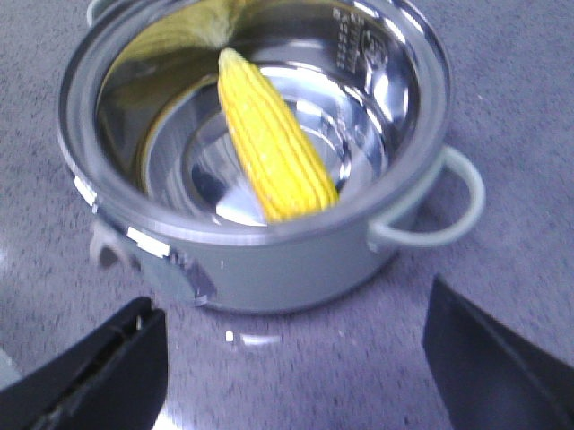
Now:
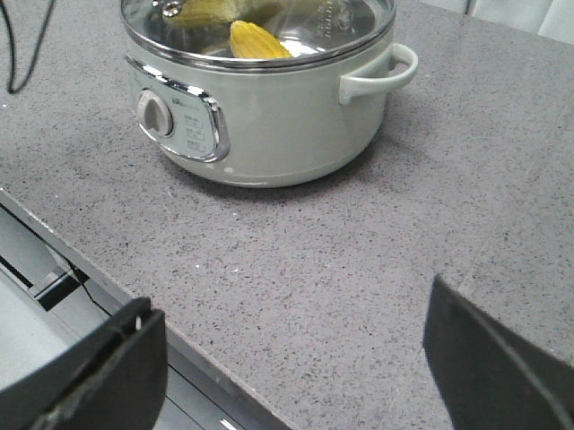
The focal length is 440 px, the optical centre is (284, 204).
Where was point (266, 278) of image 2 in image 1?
out of view
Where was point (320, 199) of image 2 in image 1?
[336, 311]
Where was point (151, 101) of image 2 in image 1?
[106, 246]
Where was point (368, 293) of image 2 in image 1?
out of view
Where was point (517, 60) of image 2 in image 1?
out of view
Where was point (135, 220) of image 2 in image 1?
hidden
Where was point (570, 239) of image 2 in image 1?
out of view
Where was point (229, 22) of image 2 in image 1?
[219, 48]
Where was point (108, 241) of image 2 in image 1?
hidden
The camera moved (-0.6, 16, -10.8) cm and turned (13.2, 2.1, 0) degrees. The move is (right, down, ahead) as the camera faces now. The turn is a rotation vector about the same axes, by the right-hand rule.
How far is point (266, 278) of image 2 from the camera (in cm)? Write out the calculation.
Match in image 1: out of view, so can't triangulate
Depth ≈ 35.3 cm
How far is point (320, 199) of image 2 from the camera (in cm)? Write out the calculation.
Match in image 1: (336, 311)
Lens distortion: small
With the camera's turn undone = (336, 311) rotated by (-13.2, -2.1, 0) degrees = (324, 426)
Shift in y = 426 - 199 = 227 px
Pixels from centre = 426 - 204 = 222 px
Depth = (focal length × move down - pixels from centre × move ahead) / shift = (440 × 16 - 222 × (-10.8)) / 227 = (7040 - (-2397.6)) / 227 = 9437.6 / 227 = 41.6 cm
